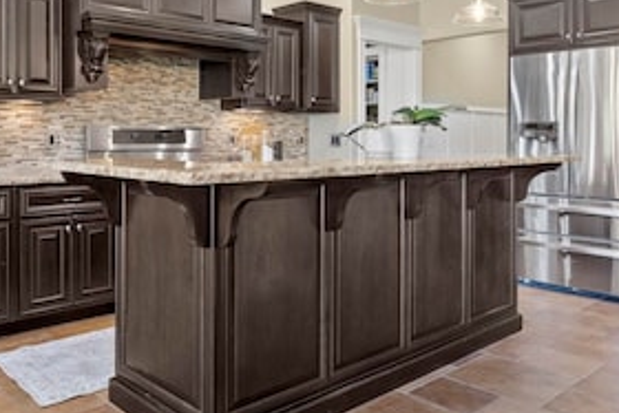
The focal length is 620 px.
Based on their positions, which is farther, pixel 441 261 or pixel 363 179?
pixel 441 261

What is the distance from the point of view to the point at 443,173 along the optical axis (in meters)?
3.31

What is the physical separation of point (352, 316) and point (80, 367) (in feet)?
4.71

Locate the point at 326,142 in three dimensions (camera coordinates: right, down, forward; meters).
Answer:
(0.14, -0.68, 6.42)

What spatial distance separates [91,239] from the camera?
395 centimetres

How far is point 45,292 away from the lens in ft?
12.3

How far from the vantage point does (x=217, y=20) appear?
4.73 m

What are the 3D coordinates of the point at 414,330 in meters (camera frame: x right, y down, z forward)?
(0.50, 0.60, 3.25)

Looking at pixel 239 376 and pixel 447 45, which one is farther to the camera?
pixel 447 45

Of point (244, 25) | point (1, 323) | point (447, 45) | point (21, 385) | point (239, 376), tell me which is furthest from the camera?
point (447, 45)

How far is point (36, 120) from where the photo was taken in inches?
168

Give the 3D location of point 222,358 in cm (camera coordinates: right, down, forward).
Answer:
(-33, 55, 232)

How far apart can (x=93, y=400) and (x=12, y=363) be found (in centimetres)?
70

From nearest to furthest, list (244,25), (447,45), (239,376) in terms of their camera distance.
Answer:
(239,376), (244,25), (447,45)

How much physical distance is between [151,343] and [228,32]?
2955 mm

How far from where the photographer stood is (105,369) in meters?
3.16

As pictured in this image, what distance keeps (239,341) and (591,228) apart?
359 centimetres

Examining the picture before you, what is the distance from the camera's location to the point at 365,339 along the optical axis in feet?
9.72

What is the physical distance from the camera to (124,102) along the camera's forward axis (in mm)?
4772

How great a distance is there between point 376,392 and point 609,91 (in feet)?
10.5

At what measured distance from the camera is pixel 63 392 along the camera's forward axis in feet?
9.43

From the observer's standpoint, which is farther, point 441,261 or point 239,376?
point 441,261

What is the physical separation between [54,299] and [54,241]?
0.36 m
